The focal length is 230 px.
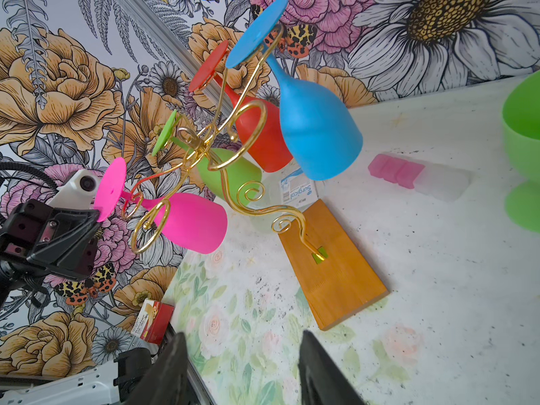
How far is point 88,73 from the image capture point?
22.74 inches

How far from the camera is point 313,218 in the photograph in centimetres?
49.1

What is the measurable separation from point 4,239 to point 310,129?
14.57 inches

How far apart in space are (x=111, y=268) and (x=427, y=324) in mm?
773

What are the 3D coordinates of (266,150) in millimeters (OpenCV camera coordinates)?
(-8, -75, 360)

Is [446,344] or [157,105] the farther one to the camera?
[157,105]

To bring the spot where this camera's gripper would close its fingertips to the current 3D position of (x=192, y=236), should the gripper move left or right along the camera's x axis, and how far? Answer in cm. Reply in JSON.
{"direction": "left", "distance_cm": 9.4}

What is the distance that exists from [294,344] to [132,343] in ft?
2.04

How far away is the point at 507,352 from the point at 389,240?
17.0cm

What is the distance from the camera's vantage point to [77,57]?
558 mm

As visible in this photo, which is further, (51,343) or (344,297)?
(51,343)

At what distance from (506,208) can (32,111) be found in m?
0.94

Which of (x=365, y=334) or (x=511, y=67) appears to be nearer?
(x=365, y=334)

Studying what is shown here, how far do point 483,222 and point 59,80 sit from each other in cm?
91.2

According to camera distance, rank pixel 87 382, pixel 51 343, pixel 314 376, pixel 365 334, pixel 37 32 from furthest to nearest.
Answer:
1. pixel 51 343
2. pixel 37 32
3. pixel 87 382
4. pixel 365 334
5. pixel 314 376

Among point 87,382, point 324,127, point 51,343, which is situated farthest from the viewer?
point 51,343

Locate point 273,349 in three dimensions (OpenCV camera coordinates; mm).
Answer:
(4, 265, 433)

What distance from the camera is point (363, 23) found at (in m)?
0.46

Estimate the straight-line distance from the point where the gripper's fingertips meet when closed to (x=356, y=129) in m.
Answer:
0.27

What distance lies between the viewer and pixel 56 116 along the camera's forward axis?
537 millimetres

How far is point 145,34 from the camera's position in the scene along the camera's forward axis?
662 millimetres

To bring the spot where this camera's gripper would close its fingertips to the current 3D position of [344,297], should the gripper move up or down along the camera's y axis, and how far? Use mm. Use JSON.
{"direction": "down", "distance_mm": 91}

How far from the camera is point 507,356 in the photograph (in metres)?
0.28

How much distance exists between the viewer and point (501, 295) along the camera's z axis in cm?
30.3

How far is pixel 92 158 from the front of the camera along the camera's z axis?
1.962 feet

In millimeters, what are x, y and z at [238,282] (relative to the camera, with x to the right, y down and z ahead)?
(-82, 192, 565)

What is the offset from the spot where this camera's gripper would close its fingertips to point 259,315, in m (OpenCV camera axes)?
(-0.014, 0.174, 0.393)
